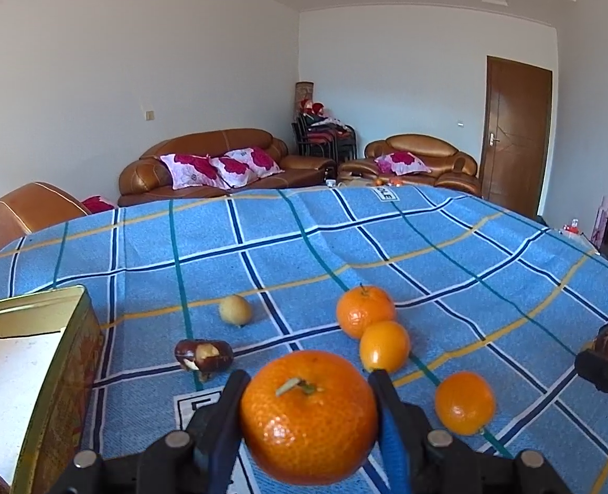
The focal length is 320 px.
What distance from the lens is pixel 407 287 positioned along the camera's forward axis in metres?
0.325

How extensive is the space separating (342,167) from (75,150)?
268.4 centimetres

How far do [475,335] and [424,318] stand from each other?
50 mm

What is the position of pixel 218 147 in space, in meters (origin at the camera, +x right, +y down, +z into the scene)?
(-0.818, -0.981, 2.940)

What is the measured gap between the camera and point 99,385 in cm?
19.3

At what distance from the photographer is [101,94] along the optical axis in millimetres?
2035

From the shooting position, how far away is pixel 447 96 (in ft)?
11.545

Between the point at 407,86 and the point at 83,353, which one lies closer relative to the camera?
the point at 83,353

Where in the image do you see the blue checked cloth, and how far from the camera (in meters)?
(423, 232), 0.427 meters

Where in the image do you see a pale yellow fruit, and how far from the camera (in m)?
(235, 309), 0.261 m

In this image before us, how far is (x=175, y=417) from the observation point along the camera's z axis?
17.1 cm

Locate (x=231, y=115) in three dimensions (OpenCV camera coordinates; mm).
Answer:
(-808, -1509, 3368)

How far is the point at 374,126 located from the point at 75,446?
14.609 ft

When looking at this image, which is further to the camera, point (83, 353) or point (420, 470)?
point (83, 353)

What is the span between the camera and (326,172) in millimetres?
3499

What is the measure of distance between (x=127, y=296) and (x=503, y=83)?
4.504 metres

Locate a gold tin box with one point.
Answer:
[24, 300]

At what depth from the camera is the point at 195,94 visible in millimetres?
2885

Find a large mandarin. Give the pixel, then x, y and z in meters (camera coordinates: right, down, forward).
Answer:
(310,416), at (0.002, 0.046, 0.079)

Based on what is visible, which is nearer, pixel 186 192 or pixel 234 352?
pixel 234 352

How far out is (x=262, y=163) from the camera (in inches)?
117.80

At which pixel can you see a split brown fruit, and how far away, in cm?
(204, 355), 19.3 cm
